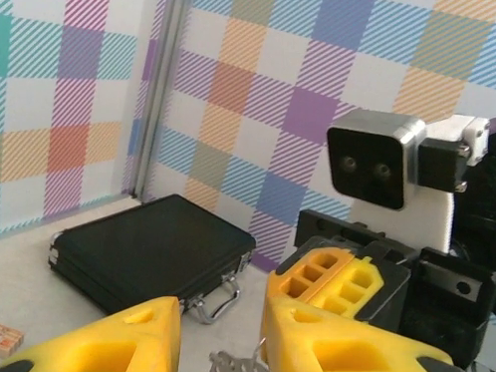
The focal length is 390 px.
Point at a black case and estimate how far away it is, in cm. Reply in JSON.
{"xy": [166, 246], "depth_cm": 62.1}
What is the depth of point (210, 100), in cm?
83.8
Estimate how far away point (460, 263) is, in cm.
18.4
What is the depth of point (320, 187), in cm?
75.1
